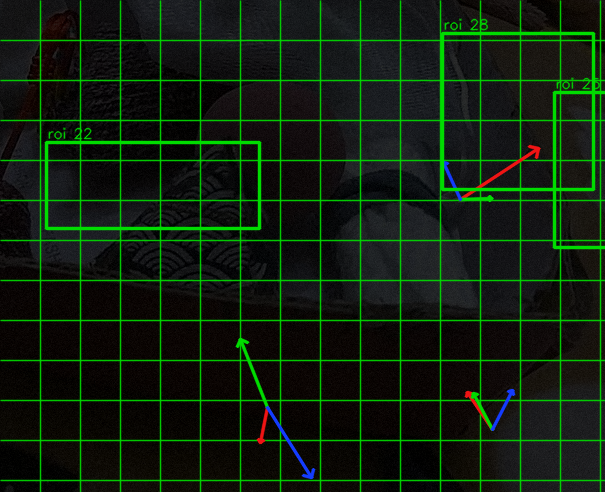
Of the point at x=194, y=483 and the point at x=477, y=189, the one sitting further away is the point at x=477, y=189.
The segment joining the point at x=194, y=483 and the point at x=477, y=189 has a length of 4.6 inches.
